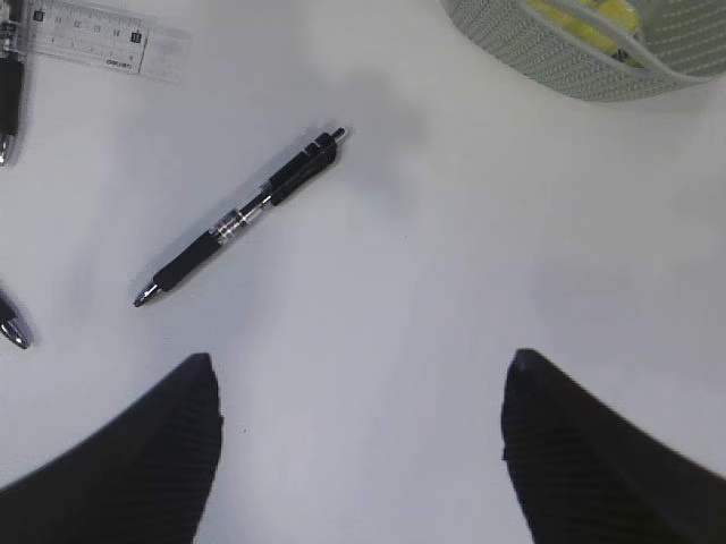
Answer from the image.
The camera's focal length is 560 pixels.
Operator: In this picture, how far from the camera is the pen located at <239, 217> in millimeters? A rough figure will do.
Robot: 303 mm
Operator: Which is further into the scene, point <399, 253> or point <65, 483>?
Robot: point <399, 253>
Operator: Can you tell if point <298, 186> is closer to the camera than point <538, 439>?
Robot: no
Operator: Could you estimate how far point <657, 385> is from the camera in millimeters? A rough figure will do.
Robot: 351 mm
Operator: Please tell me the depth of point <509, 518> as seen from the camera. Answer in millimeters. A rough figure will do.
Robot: 334 mm
